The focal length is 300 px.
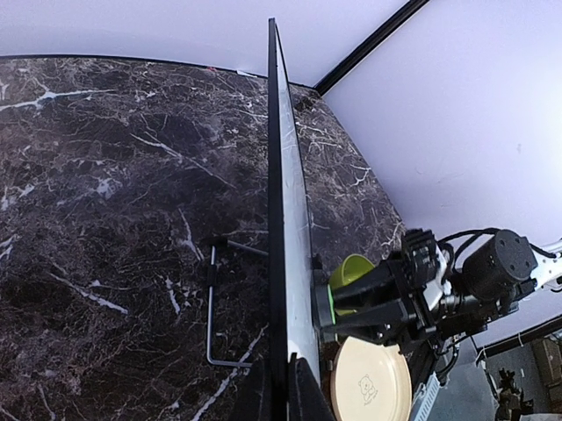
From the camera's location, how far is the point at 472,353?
2.340ft

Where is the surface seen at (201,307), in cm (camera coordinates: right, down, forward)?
(-7.8, 10.4, 31.2)

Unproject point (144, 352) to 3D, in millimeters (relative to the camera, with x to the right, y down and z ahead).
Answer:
(-122, 133, 247)

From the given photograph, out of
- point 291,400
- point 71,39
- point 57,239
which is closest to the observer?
point 291,400

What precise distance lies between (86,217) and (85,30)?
315 millimetres

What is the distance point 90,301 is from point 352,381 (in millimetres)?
357

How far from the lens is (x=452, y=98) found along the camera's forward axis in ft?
2.271

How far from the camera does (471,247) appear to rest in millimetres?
735

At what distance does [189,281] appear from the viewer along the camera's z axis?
0.318 meters

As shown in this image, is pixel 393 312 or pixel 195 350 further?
pixel 195 350

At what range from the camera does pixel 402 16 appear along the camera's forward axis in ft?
2.299

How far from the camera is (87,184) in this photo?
291mm

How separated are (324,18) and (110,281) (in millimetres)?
708

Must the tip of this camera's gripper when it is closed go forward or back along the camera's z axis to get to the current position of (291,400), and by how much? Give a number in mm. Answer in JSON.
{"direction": "back", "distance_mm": 26}

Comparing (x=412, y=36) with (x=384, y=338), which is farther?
(x=412, y=36)

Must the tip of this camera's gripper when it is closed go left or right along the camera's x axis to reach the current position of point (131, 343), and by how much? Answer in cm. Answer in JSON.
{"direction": "left", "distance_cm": 13.6}

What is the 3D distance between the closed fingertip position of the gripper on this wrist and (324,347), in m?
0.329

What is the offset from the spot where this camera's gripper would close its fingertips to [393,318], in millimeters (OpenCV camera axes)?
(109, 45, 159)

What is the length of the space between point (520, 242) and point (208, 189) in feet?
1.281

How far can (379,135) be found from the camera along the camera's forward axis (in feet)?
2.828

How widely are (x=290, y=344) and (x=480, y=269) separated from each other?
25.6 cm

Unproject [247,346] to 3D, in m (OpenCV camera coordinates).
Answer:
(-0.030, 0.154, 0.320)

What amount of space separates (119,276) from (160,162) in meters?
0.165

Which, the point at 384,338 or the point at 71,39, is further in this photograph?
the point at 71,39

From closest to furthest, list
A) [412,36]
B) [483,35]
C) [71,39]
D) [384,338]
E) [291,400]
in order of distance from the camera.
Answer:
[291,400] < [384,338] < [71,39] < [483,35] < [412,36]

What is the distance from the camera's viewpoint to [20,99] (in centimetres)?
26.7

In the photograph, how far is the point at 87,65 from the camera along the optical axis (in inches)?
14.21
